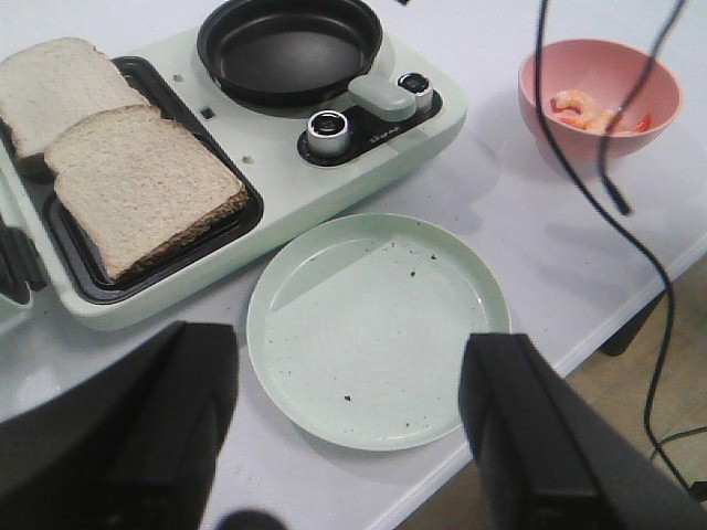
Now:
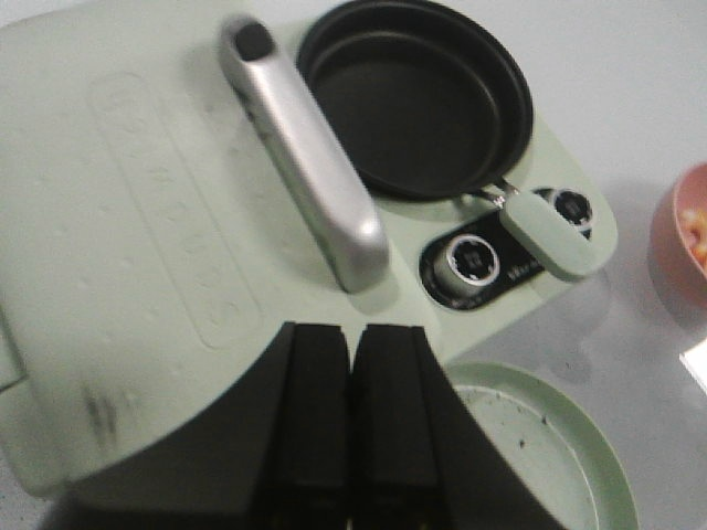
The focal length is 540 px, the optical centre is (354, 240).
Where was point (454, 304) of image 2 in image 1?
[324, 163]
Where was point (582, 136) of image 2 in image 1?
[473, 67]
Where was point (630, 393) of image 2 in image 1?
[517, 234]
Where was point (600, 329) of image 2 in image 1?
[489, 193]
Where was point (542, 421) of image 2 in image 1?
[432, 257]
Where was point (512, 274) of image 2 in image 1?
[372, 139]
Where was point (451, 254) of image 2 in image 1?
[310, 125]
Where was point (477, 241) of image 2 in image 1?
[331, 113]
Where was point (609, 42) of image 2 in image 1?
out of view
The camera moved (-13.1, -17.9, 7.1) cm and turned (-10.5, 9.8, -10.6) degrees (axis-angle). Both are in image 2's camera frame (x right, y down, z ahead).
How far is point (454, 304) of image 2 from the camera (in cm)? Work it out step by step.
In image 1: (324, 163)
Lens distortion: small
With the camera's turn undone = (324, 163) rotated by (10.5, -9.8, 10.6) degrees = (252, 42)
Parallax in y = 42 - 304 = -262 px
Pixels from centre = 42 - 240 = -198 px
Depth = (focal length * move down - pixels from centre * move ahead) / parallax = (540 * (-17.9) - (-198) * 7.1) / (-262) = (-9666 - (-1405.8)) / (-262) = -8260.2 / (-262) = 31.5 cm
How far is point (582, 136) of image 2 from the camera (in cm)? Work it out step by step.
In image 1: (473, 67)
Lens distortion: small
With the camera's turn undone = (473, 67) rotated by (10.5, -9.8, 10.6) degrees = (425, -25)
Parallax in y = -25 - 136 = -161 px
Pixels from centre = -25 - 240 = -265 px
Depth = (focal length * move down - pixels from centre * move ahead) / parallax = (540 * (-17.9) - (-265) * 7.1) / (-161) = (-9666 - (-1881.5)) / (-161) = -7784.5 / (-161) = 48.4 cm
